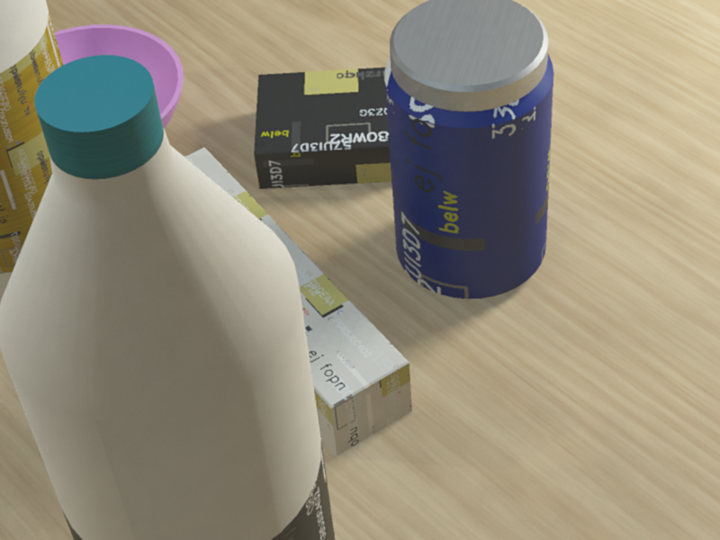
**Question:** Of the box @ (321, 129) and the jar @ (470, 144), which has the smaller depth?
**Answer:** the jar

**Question:** Quick one: depth of the bottle @ (157, 334)? I need it in centimeters. A rough figure will do. Spell it out.
**Answer:** thirty-eight centimetres

**Question:** Can you tell how far pixel (330, 444) is from the camera? I need it in centimeters. A rough figure will do. Spell it out.
**Answer:** sixty-six centimetres

**Question:** Find the depth of pixel (13, 59). I need it in centimeters. A rough figure will do. Spell it out.
**Answer:** sixty-two centimetres

**Question:** Answer this for the image: pixel (136, 175) closer to the camera than pixel (419, 392)? Answer yes or no.
**Answer:** yes

**Question:** Has pixel (259, 148) got more than 200 centimetres of space between it and the camera? Answer yes or no.
**Answer:** no

**Question:** what is distance of pixel (346, 171) to the camera
I need it in centimeters. A rough figure will do. Spell it out.
**Answer:** seventy-seven centimetres

**Question:** what is distance of pixel (65, 56) to the camera
I need it in centimeters. A rough figure will do. Spell it out.
**Answer:** eighty-four centimetres

